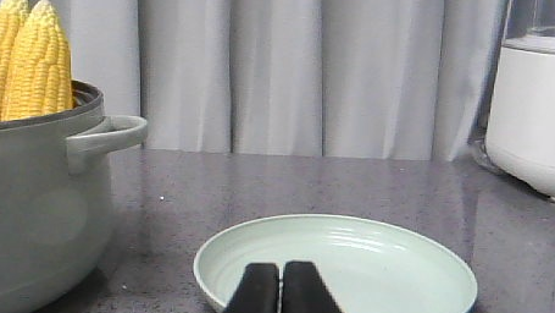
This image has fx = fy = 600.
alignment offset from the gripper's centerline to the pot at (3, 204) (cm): 15 to the left, 8 down
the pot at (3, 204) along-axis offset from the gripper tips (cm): 21
